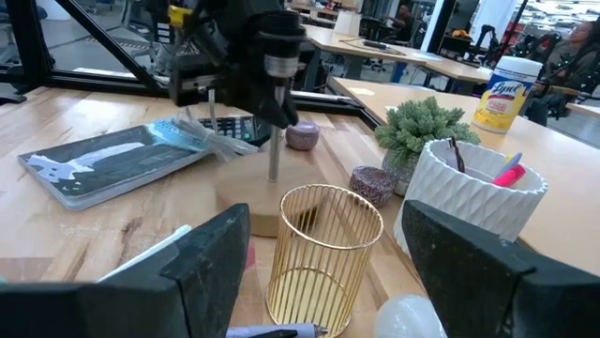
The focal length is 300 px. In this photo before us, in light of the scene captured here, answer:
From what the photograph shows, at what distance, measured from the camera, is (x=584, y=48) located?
2595mm

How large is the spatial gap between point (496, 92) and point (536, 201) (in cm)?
73.3

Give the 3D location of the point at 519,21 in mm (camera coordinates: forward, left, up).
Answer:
(3250, -2364, 1582)

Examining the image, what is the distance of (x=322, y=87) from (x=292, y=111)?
3.11 meters

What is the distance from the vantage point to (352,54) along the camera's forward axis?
6.711 ft

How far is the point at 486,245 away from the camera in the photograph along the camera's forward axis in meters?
0.07

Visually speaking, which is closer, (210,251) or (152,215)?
(210,251)

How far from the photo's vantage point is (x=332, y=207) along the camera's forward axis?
0.897 feet

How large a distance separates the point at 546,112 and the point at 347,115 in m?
2.75

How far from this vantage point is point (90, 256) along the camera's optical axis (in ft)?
0.90

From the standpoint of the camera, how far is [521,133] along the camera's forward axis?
937 millimetres

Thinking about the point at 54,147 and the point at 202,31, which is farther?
the point at 54,147

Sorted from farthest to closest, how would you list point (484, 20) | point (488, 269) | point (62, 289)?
point (484, 20) > point (488, 269) > point (62, 289)

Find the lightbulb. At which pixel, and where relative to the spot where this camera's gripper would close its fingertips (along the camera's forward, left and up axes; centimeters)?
[408, 320], offset (11.1, -6.8, -9.2)

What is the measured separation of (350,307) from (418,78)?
4.28m

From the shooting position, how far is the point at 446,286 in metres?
0.08

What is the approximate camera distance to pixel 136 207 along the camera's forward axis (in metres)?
0.35

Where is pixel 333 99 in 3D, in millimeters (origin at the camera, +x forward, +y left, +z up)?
(808, -88, 181)
